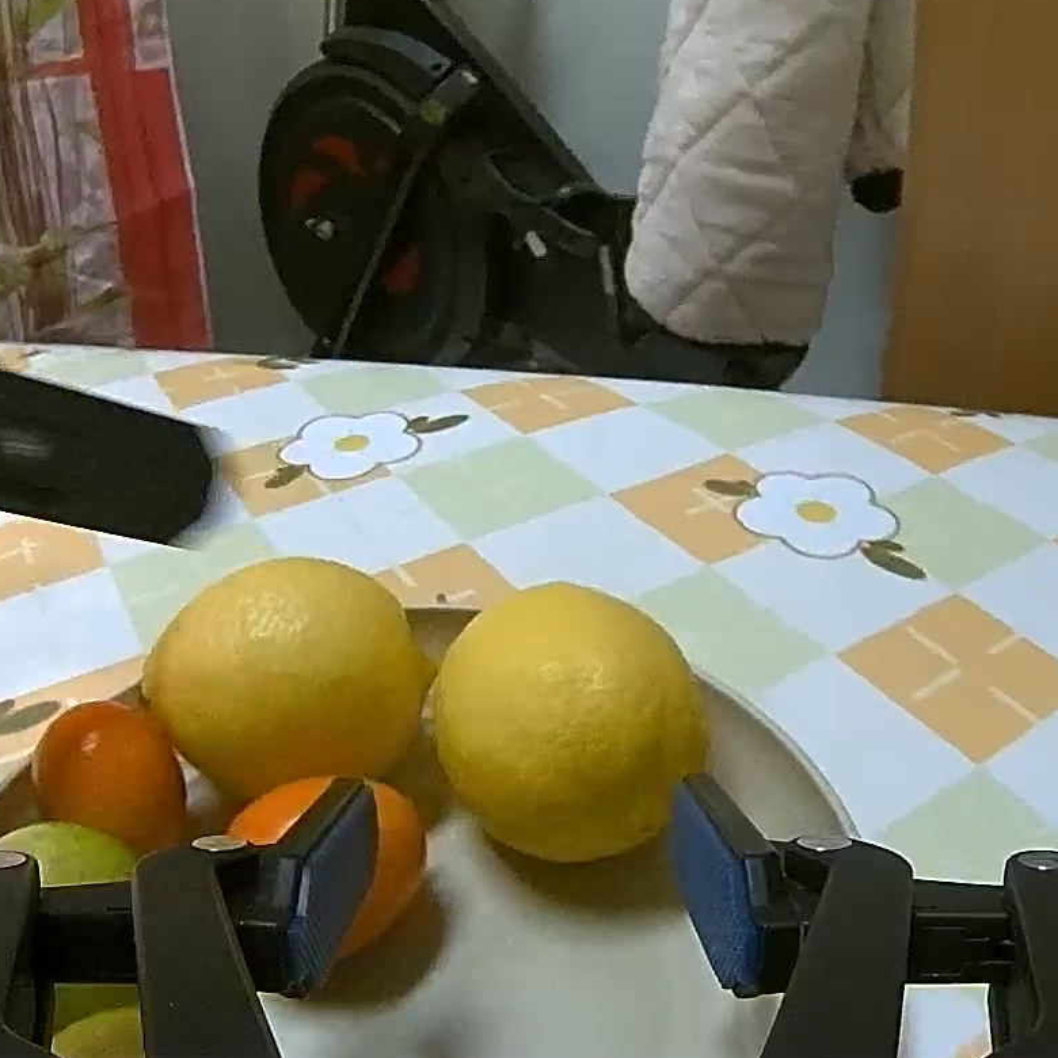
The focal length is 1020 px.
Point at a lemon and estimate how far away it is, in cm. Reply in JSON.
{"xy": [566, 699], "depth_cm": 19.2}
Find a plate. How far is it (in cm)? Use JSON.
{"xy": [513, 967], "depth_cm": 19.4}
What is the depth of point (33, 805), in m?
0.207
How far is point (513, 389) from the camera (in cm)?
42.7
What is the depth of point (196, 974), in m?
0.072
